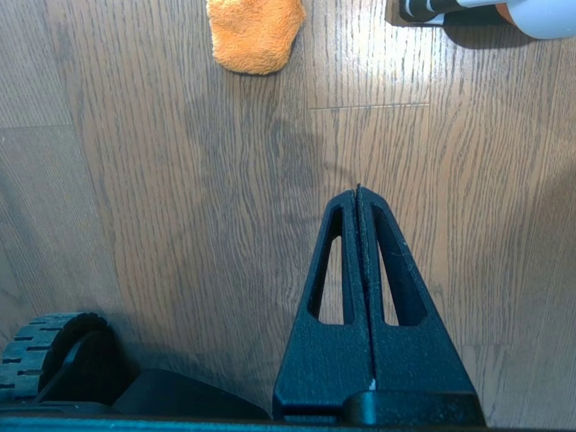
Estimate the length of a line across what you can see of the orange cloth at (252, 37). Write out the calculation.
True size ≈ 7.9 cm
Endpoints: (212, 37), (294, 37)
Apparent size = 294 − 212 = 82 px
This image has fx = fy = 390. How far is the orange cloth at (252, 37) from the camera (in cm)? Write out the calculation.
Depth = focal length × true size ÷ apparent size = 390 × 7.9 ÷ 82 = 37.6 cm
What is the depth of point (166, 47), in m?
0.387
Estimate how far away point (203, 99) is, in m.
0.405
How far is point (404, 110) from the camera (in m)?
0.410
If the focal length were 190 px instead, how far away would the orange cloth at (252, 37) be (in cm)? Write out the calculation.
Depth = focal length × true size ÷ apparent size = 190 × 7.9 ÷ 82 = 18.3 cm
